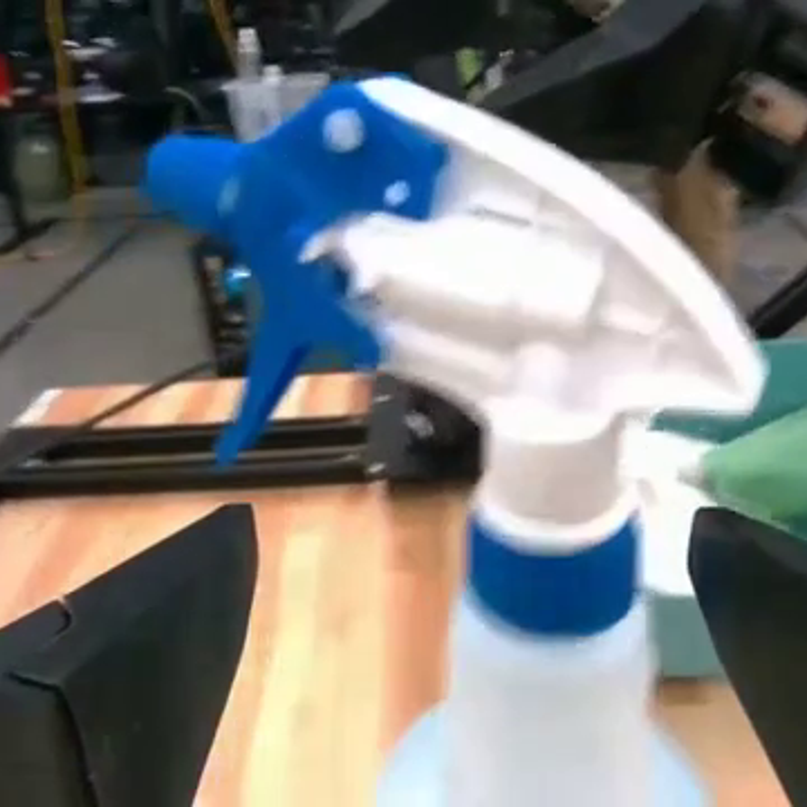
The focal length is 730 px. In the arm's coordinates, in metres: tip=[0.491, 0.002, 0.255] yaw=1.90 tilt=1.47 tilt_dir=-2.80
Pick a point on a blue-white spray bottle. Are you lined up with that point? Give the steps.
Blue-white spray bottle: at (559, 451)
Going straight down, the gripper lands at: (492, 711)
Gap right in the image ~ 0.012 m
Gap up in the image ~ 0.007 m
Image right, in the arm's axes = (cos(yaw), sin(yaw)) = (cos(1.90), sin(1.90)) = (-0.323, 0.946)
Image up, in the arm's axes = (-sin(yaw), cos(yaw)) = (-0.946, -0.323)
Move = gap right * image right + gap up * image up = 0.012 * (-0.323, 0.946) + 0.007 * (-0.946, -0.323) = (-0.010, 0.009) m
Goal = tip + move = (0.491, 0.002) + (-0.010, 0.009) = (0.481, 0.011) m
Length of the move = sqrt((-0.010)**2 + 0.009**2) = 0.013 m
Lined up (within 0.02 m)? 0.013 < 0.02, so yes
